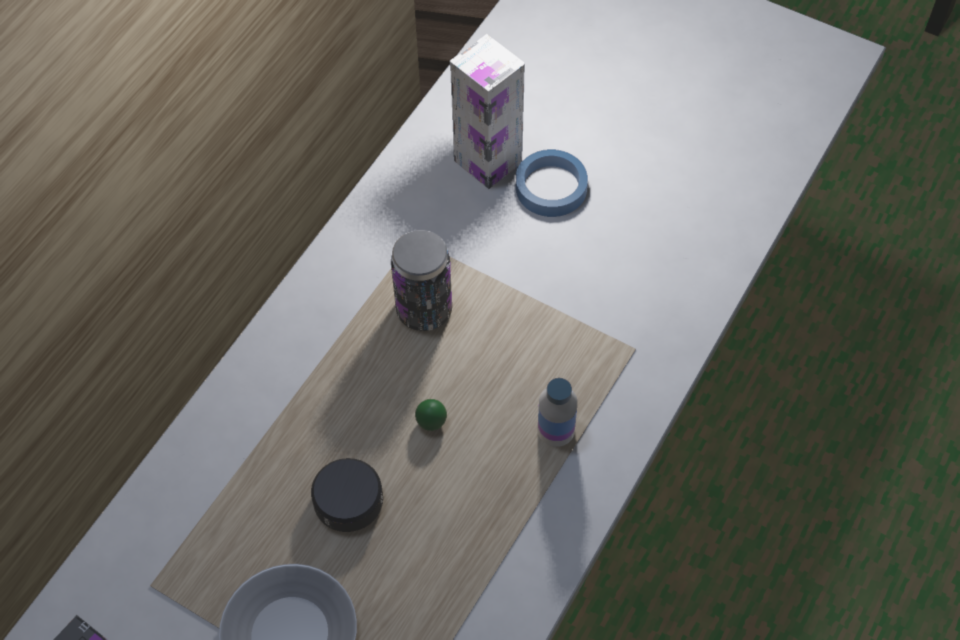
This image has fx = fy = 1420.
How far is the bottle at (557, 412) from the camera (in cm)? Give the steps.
True size ≈ 4.5 cm
Endpoints: (538, 410), (576, 414)
Size in the image = √((576 - 538)² + (414 - 410)²) = 38 px
Depth = focal length × true size / size in the image = 1420 × 4.5 / 38 = 168.2 cm
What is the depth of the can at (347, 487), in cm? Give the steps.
True size ≈ 8.9 cm
Endpoints: (347, 458), (347, 531)
Size in the image = 531 - 458 = 73 px
Depth = focal length × true size / size in the image = 1420 × 8.9 / 73 = 173.1 cm
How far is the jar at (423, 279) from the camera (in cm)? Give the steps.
True size ≈ 7.2 cm
Endpoints: (393, 281), (450, 279)
Size in the image = √((450 - 393)² + (281 - 279)²) = 57 px
Depth = focal length × true size / size in the image = 1420 × 7.2 / 57 = 179.4 cm
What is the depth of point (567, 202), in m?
1.934
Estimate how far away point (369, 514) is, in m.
1.687
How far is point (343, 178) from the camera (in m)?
2.697
